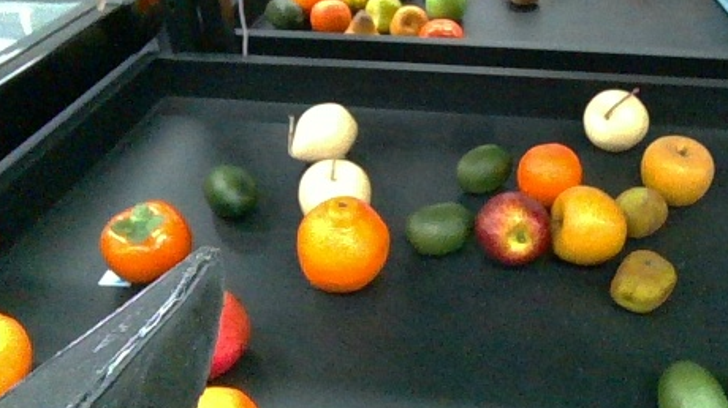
Operator: How broad is the red apple at pixel (513, 222)?
Robot: Close to 0.080 m.
